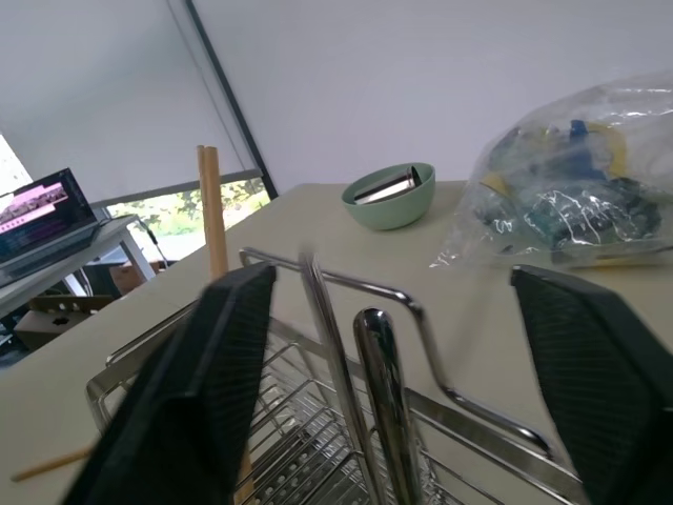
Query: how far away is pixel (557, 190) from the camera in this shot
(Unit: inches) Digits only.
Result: 15.2
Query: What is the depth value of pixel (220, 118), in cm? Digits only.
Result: 127.7
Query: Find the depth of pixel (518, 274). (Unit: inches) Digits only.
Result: 3.9
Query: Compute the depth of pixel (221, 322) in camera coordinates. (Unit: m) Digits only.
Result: 0.069
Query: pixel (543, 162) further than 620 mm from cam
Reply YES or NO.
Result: NO
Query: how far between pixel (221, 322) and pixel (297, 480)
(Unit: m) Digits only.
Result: 0.243
